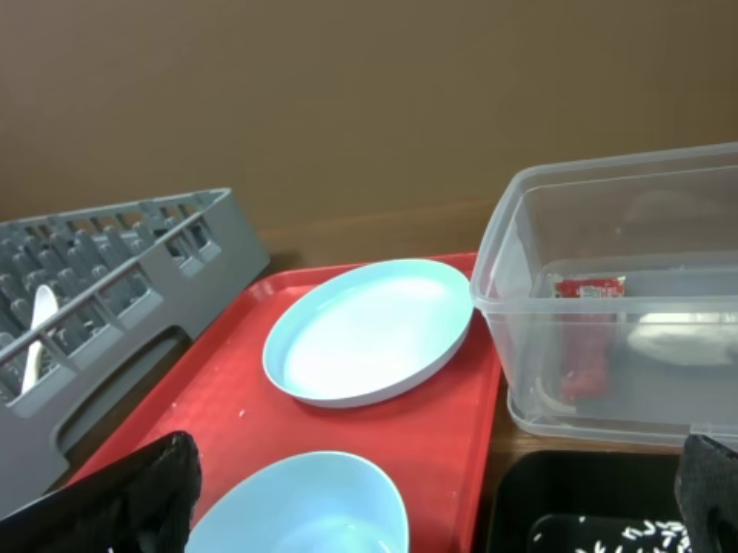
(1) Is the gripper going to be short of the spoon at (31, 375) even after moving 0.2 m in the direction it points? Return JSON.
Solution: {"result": true}
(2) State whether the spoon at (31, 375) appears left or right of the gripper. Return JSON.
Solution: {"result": "left"}
